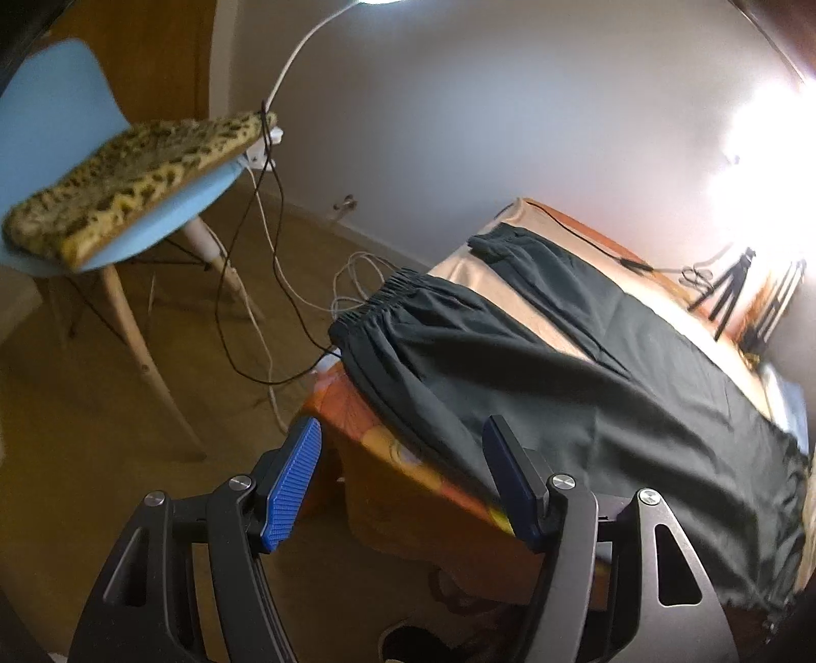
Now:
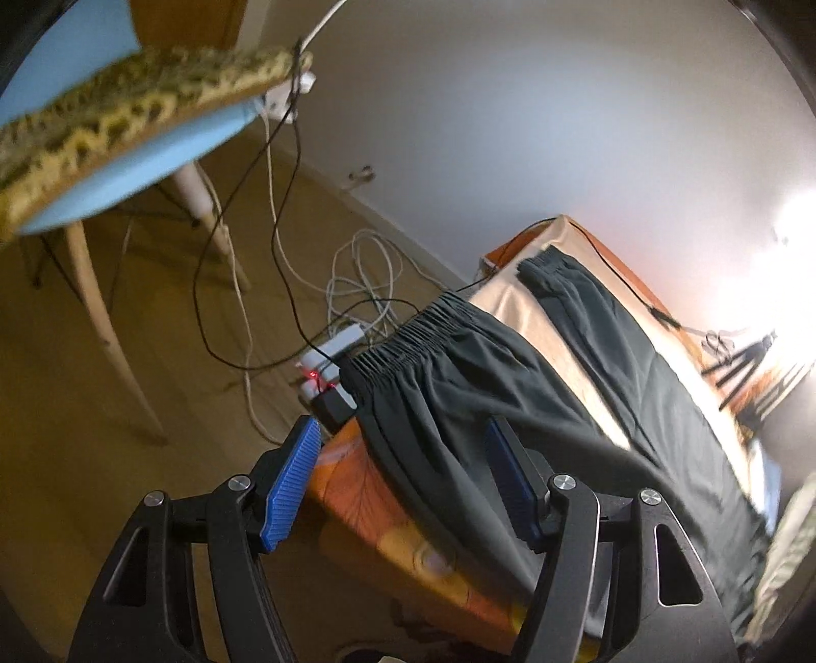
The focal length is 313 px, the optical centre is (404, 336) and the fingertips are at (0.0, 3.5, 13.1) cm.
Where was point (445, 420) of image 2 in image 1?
[403, 346]
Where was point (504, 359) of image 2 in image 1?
[451, 304]
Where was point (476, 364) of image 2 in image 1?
[425, 309]
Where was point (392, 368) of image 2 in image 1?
[361, 320]
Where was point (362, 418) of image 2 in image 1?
[343, 356]
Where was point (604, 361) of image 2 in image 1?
[557, 301]
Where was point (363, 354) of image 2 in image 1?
[342, 316]
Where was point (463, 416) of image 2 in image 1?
[416, 340]
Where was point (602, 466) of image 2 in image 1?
[556, 373]
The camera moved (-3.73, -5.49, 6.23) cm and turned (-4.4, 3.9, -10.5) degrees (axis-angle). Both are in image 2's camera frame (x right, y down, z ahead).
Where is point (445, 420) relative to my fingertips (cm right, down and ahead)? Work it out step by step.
Same point in image 1: (403, 346)
Lens distortion: small
Without the rotation = (403, 346) rotated by (4.4, -3.9, 10.5) degrees = (382, 320)
Shift in y = 320 − 420 = -100 px
Pixels from centre = 320 − 336 = -16 px
Depth = (focal length × move down − pixels from centre × move ahead) / shift = (313 × (-5.49) − (-16) × 6.23) / (-100) = (-1718.37 − (-99.68)) / (-100) = -1618.69 / (-100) = 16.2 cm
Right of the camera ≈ 2.2 cm
Down from the camera ≈ 4.5 cm
Offset = (right, down, depth) − fingertips = (2.2, 4.5, 16.2) − (0.0, 3.5, 13.1) = (2.2, 1.0, 3.1) cm
Between the fingers? no
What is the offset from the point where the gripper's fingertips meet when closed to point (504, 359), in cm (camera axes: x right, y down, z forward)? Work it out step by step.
Same point in image 1: (451, 304)
Lens distortion: small
Without the rotation = (451, 304) rotated by (4.4, -3.9, 10.5) degrees = (437, 287)
Shift in y = 287 − 359 = -72 px
Pixels from centre = 287 − 336 = -49 px
Depth = (focal length × move down − pixels from centre × move ahead) / shift = (313 × (-5.49) − (-49) × 6.23) / (-72) = (-1718.37 − (-305.27)) / (-72) = -1413.1 / (-72) = 19.6 cm
Right of the camera ≈ 6.6 cm
Down from the camera ≈ 1.5 cm
Offset = (right, down, depth) − fingertips = (6.6, 1.5, 19.6) − (0.0, 3.5, 13.1) = (6.6, -2.0, 6.5) cm
Between the fingers? no
